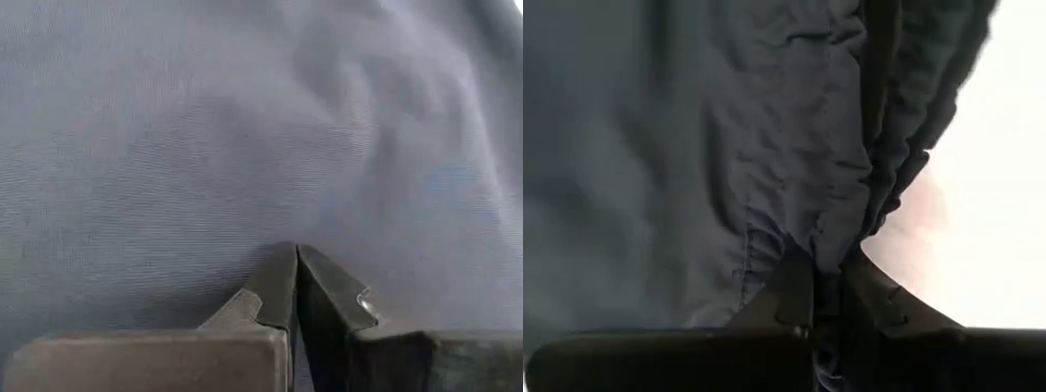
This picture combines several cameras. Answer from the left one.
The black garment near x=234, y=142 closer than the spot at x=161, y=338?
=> no
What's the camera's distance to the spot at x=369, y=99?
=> 14.0 cm
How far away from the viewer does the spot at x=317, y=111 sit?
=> 13.1 cm
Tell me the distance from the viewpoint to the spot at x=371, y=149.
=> 13.2 cm
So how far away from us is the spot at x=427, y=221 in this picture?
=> 12.9 cm
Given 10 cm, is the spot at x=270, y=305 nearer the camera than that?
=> yes
